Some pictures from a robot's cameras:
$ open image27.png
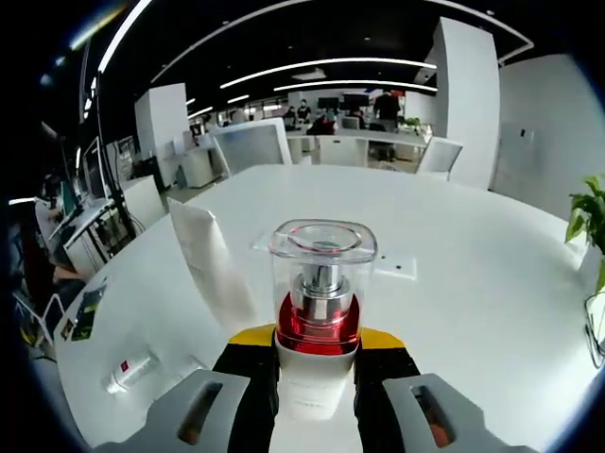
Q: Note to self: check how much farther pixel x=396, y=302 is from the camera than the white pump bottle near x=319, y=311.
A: 17.0 cm
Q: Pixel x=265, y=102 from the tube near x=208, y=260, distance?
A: 591.3 cm
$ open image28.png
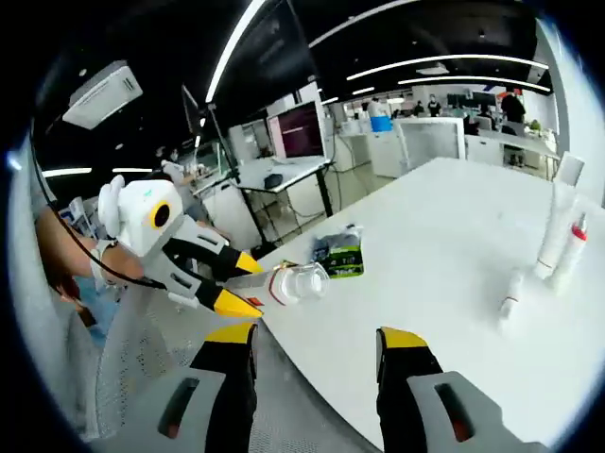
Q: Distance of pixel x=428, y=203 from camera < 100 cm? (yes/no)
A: yes
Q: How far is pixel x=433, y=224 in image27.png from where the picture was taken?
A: 40.2 cm
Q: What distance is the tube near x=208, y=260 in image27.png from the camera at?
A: 9.2 cm
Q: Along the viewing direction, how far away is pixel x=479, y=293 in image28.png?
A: 23.4 cm
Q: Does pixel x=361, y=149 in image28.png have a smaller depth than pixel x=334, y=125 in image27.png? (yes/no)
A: no
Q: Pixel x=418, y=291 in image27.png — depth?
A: 25.4 cm
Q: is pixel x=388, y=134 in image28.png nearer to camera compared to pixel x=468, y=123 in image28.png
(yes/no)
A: no
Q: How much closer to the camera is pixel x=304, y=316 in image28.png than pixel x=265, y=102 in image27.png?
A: 417.6 cm
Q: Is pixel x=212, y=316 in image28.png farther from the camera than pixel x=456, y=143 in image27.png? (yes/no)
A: no
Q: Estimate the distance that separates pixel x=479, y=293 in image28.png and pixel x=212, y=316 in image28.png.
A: 50.4 cm
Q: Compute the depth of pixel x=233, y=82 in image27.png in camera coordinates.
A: 388.8 cm
